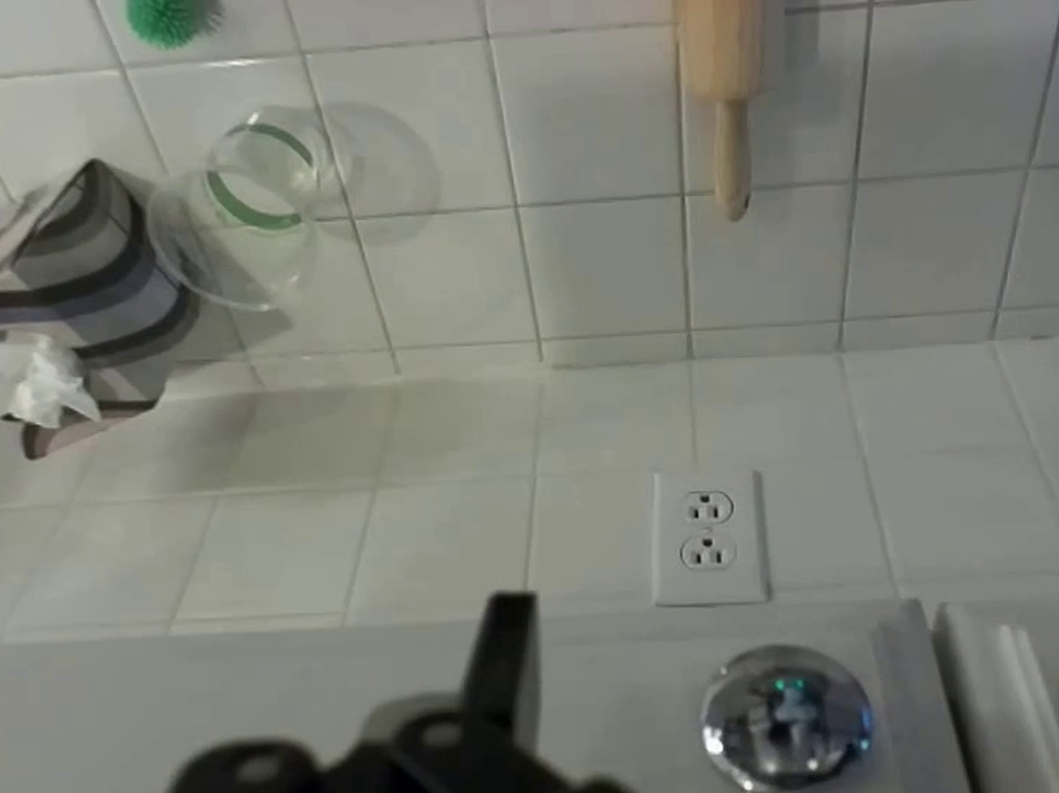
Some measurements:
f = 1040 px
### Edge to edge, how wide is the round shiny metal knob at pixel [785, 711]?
31 millimeters.

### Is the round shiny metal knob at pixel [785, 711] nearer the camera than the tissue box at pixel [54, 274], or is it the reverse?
The round shiny metal knob.

